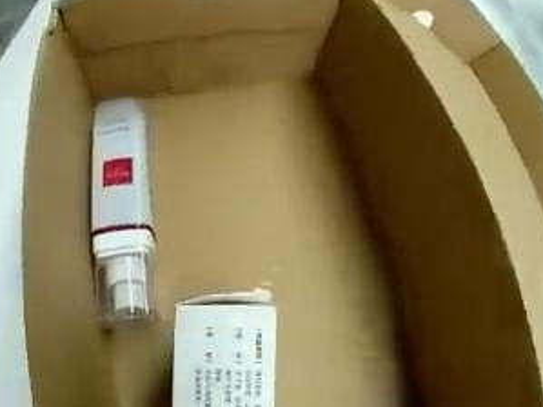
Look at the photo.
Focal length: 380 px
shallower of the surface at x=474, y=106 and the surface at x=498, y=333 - the surface at x=498, y=333
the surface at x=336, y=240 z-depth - 20 cm
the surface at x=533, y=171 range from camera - 23 cm
